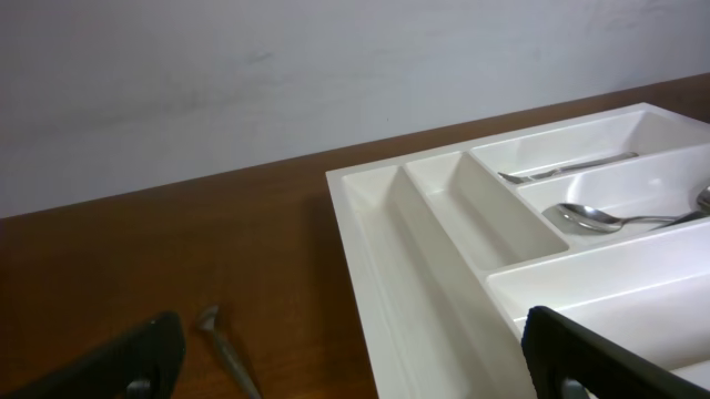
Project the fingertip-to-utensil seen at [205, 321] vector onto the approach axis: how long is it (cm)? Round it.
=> 17 cm
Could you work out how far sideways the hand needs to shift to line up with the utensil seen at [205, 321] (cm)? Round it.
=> left: 13 cm
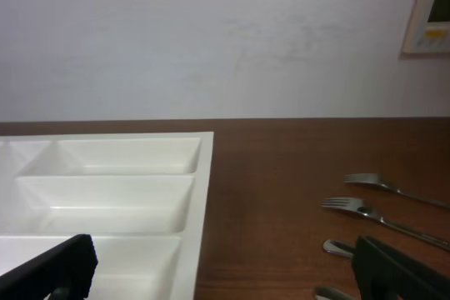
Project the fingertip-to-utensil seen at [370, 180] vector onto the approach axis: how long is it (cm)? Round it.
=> 26 cm
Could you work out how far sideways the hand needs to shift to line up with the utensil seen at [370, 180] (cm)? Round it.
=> right: 21 cm
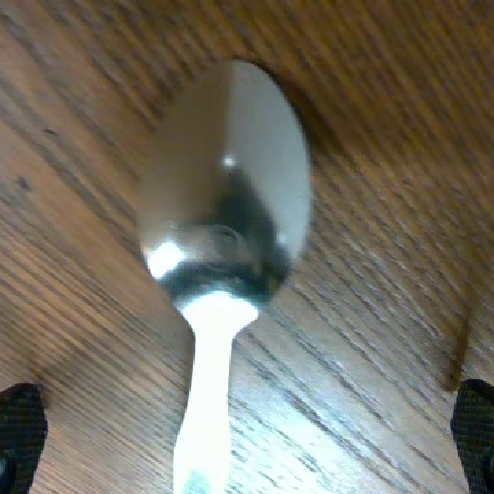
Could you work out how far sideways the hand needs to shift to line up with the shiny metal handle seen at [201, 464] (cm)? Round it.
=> left: 1 cm
